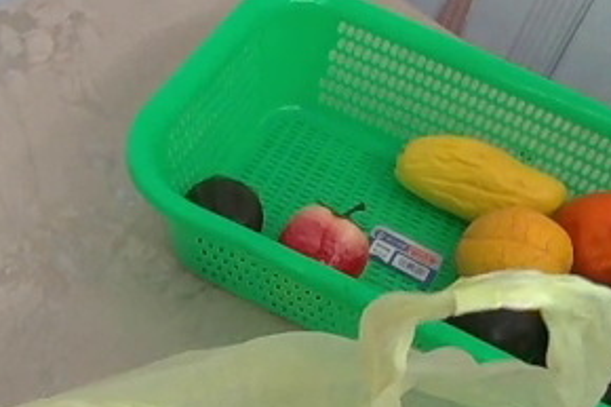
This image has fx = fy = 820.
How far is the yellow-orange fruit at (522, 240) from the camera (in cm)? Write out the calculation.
Physical size: about 7.2 cm
Opposite edges: (459, 242), (569, 239)
Size in the image = sqrt((569 - 459)^2 + (242 - 239)^2) = 110 px
Depth = focal length * physical size / size in the image = 820 * 7.2 / 110 = 53.7 cm
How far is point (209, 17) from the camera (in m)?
0.739
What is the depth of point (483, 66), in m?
0.603
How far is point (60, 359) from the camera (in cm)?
50.0
